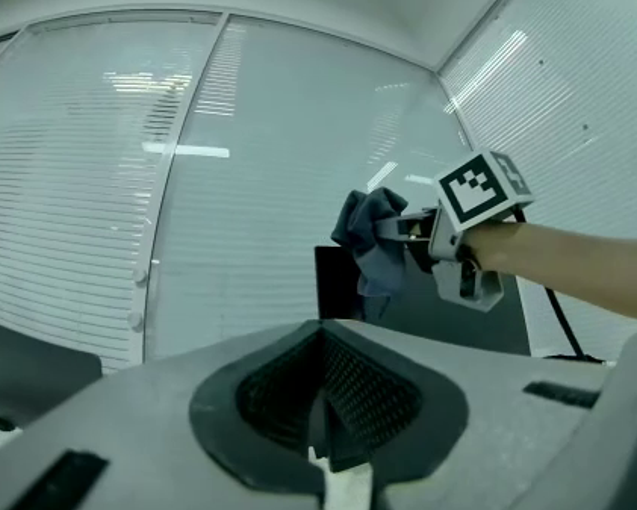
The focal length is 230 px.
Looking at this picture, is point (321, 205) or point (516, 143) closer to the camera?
point (321, 205)

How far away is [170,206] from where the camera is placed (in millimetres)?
501

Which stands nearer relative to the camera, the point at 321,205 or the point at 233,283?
the point at 233,283

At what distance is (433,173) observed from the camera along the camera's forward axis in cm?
82.2

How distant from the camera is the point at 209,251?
1.708ft

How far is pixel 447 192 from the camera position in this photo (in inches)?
8.07

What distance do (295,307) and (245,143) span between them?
484mm

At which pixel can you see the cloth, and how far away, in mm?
[372,236], 325 mm

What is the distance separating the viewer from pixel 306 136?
2.189 ft

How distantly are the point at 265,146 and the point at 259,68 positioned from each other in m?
0.383

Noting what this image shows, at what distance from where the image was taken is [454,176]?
0.646 ft

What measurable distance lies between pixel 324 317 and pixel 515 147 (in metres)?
1.109

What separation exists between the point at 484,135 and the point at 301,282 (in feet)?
3.731

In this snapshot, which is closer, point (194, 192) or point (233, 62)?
point (194, 192)

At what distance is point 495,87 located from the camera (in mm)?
768

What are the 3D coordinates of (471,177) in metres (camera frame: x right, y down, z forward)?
(0.147, -0.068, 0.185)

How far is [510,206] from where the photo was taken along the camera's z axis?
0.535 ft

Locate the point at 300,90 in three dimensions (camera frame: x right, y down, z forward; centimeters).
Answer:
(-6.8, -60.6, 70.3)
